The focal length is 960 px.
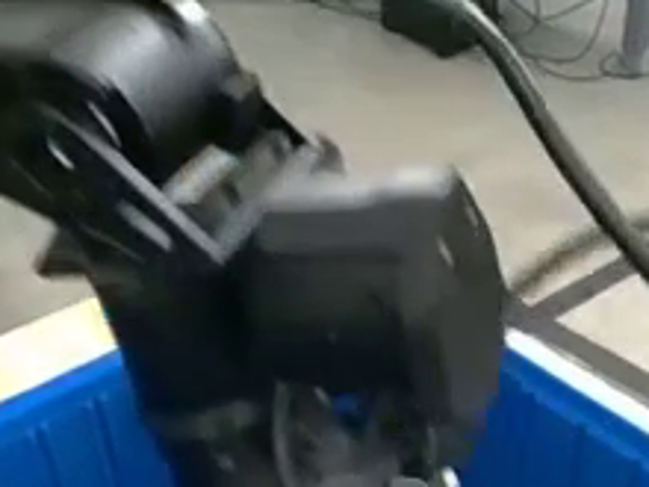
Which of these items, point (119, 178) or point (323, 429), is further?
point (323, 429)

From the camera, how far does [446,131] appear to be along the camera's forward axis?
3206mm

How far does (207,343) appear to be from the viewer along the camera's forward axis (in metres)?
0.30

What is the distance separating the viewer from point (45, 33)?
0.28m

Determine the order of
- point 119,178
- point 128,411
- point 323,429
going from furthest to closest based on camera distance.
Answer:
point 128,411, point 323,429, point 119,178

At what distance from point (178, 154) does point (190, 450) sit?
100mm

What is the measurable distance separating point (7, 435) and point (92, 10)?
0.25 metres

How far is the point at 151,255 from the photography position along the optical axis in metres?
0.27

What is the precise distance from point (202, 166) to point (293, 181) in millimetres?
29

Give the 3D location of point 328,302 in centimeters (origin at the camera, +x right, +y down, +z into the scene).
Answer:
(0.1, 1.7, 27.0)

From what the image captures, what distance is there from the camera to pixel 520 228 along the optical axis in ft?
8.67

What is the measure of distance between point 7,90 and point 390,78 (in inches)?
133.95

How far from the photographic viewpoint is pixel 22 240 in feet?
9.26

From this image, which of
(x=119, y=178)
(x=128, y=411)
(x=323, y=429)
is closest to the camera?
(x=119, y=178)

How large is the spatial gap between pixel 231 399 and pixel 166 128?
88mm

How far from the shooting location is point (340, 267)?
269mm

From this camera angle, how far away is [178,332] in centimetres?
29.5

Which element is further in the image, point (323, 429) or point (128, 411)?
point (128, 411)

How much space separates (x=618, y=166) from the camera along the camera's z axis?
2.92 metres

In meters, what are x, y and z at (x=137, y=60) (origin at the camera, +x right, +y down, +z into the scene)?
(-0.052, -0.050, 0.276)

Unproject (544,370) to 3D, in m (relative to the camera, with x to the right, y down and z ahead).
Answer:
(0.105, 0.061, 0.460)

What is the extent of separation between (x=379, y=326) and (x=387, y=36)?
3813mm
